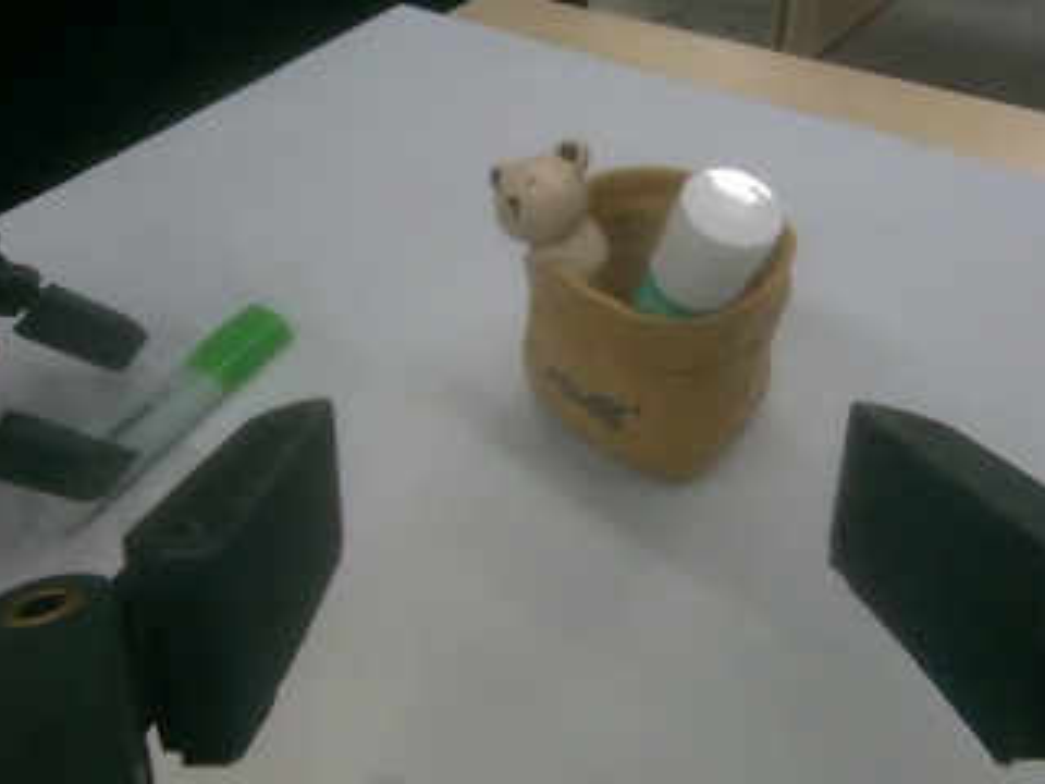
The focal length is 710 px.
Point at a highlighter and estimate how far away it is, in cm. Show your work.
Location: (181, 396)
Edges: (142, 403), (176, 442)
Apparent size = √((176 − 142)² + (442 − 403)²) = 52 px
Real size ≈ 2.0 cm
Depth = focal length × real size ÷ apparent size = 710 × 2.0 ÷ 52 = 27.3 cm
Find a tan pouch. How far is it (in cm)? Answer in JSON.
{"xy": [658, 370], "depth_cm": 20.2}
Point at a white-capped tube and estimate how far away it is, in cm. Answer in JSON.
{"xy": [713, 230], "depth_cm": 16.4}
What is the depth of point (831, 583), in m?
0.214
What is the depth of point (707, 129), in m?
0.386
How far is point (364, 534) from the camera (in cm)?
24.5
